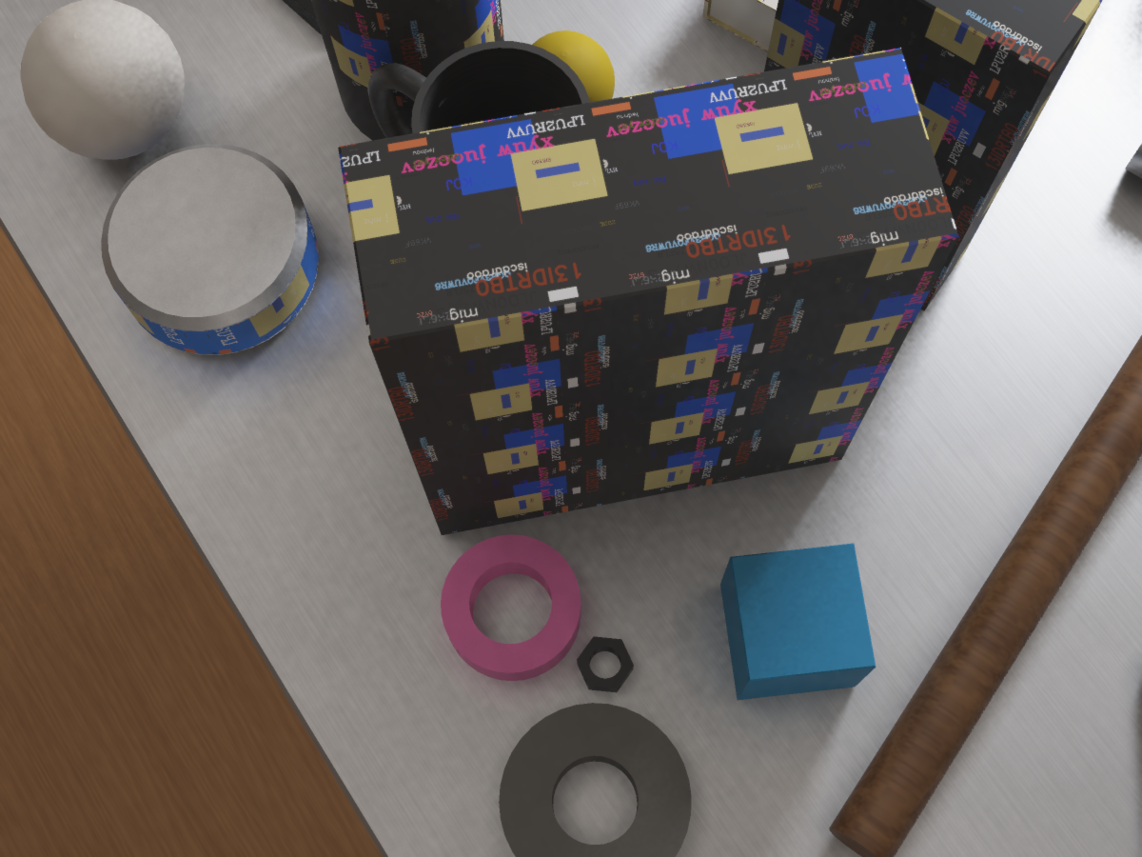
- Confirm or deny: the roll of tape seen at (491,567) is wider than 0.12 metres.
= No
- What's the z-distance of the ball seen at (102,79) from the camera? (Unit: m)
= 0.602
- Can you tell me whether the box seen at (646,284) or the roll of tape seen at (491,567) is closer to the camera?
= box
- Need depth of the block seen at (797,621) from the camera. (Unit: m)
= 0.541
